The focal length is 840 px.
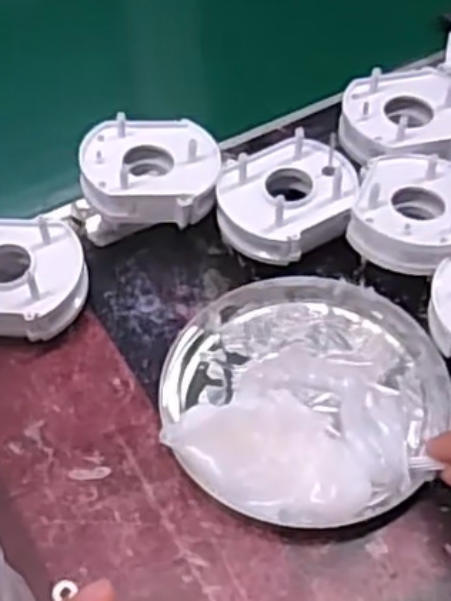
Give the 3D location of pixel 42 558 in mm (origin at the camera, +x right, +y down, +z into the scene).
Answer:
(-78, 109, 343)

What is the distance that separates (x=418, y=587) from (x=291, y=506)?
6.1 centimetres

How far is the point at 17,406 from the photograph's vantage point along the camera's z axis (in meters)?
0.389

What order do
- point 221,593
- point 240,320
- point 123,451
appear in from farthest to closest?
point 240,320
point 123,451
point 221,593

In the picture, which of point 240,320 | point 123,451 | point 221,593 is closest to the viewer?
point 221,593

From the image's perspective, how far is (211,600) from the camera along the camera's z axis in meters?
0.332

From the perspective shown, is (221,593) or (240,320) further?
(240,320)

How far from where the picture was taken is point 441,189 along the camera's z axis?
43.1 centimetres

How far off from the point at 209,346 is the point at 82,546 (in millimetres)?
115

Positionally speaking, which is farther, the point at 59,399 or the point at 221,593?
the point at 59,399

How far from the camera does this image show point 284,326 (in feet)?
1.365

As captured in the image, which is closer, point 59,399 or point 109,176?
point 59,399

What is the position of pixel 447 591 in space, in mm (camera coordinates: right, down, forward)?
(91, 119, 334)

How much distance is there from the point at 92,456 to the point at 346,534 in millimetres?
118

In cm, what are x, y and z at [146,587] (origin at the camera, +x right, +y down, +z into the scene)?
(-3.3, 11.9, 33.5)

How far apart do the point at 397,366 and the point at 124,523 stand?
14.8cm

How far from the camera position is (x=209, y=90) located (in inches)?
40.60

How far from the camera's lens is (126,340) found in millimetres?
414

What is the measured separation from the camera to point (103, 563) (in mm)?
342

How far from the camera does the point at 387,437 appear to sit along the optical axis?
374mm

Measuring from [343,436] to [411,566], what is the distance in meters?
0.063

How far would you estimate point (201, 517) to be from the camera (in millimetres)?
354

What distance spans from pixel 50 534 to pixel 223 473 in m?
0.079
